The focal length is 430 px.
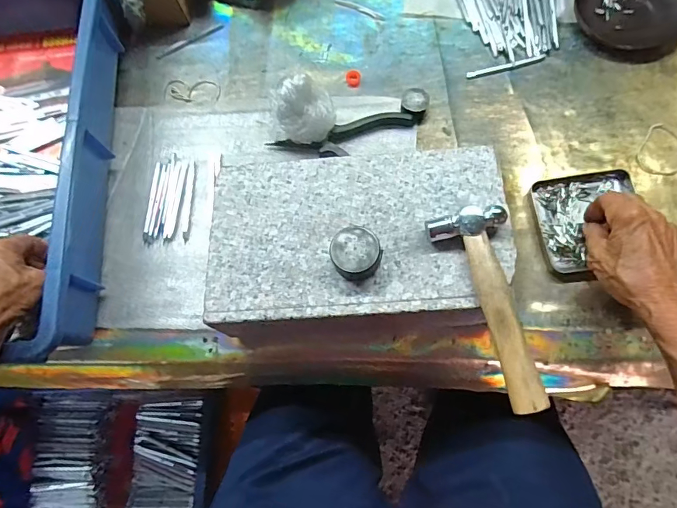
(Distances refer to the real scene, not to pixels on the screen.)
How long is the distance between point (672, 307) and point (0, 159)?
0.662 m

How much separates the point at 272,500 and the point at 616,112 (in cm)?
52.0

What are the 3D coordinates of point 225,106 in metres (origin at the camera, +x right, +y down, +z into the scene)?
(-0.131, -0.172, 0.507)

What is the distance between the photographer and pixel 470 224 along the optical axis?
32.3 cm

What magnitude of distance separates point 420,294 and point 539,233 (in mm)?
164

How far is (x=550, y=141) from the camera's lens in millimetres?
445

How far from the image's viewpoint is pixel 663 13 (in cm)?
47.4

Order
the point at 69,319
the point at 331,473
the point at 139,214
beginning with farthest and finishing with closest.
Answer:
the point at 139,214 > the point at 331,473 > the point at 69,319

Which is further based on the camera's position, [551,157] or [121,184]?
[121,184]

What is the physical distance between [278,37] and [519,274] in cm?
40.3

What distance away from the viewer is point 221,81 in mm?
523

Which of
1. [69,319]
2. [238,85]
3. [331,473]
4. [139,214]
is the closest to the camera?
[69,319]

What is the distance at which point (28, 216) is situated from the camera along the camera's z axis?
473 millimetres

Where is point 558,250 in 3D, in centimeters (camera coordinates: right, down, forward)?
(21.1, -0.4, 40.3)

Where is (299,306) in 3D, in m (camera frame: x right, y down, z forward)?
(-0.030, 0.041, 0.335)

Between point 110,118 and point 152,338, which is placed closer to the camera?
point 152,338

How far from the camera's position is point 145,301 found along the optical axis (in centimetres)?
43.3

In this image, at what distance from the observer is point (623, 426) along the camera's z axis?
81.5 cm

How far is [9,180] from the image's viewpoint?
489 millimetres

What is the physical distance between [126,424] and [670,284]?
0.716 metres

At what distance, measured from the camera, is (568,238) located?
16.00 inches

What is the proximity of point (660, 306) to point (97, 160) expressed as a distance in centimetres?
51.7

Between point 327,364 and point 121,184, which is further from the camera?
point 121,184
